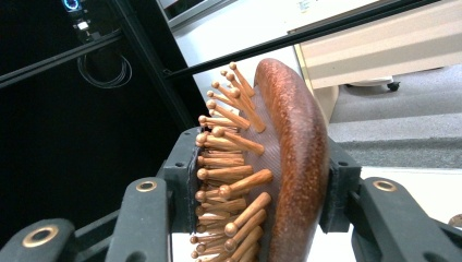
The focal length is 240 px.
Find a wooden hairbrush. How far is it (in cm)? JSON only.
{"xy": [262, 159], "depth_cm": 8.9}
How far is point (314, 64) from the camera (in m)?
1.257
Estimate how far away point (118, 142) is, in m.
1.342
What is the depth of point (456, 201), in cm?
27.9
